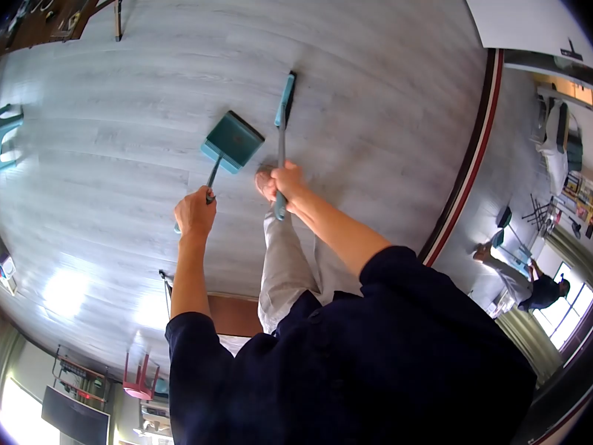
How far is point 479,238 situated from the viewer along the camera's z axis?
1791 millimetres

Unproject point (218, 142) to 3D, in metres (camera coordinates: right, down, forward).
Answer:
(-0.363, -0.375, 0.977)

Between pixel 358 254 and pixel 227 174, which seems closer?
pixel 358 254

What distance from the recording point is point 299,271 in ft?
2.144

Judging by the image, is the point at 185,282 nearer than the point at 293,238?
Yes

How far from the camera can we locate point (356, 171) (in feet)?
4.096

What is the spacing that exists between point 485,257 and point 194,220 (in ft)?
9.197

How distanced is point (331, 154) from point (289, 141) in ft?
0.784

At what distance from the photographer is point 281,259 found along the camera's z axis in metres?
0.686

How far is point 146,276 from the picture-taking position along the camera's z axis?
125.5 centimetres

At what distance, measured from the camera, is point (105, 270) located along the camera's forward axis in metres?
1.153

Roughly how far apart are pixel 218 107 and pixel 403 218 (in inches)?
52.63

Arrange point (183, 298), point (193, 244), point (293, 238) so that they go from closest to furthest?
point (183, 298), point (193, 244), point (293, 238)

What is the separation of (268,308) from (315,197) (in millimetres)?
337

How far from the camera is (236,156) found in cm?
103.0

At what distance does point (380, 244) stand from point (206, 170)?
0.928 metres

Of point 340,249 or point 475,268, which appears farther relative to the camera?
point 475,268

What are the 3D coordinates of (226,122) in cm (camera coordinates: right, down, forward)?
(-32.8, -47.0, 96.8)

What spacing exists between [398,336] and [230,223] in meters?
1.135

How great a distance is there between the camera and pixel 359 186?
1.290m

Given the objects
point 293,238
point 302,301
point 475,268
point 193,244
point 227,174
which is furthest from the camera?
point 475,268

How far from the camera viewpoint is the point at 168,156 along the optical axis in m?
0.987

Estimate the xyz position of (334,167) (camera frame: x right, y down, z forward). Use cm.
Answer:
(20.9, -29.8, 120.6)
